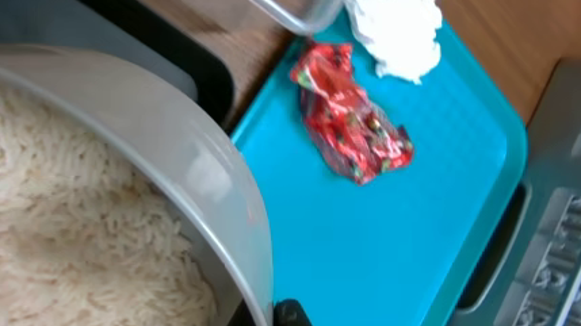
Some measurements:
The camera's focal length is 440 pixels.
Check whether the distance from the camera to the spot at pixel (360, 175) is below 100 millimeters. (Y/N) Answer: N
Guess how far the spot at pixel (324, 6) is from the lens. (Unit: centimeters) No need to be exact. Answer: About 24 centimeters.
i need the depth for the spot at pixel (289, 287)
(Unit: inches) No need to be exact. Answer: Looks like 14 inches.
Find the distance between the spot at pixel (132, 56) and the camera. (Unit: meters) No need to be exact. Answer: Approximately 0.27 meters.
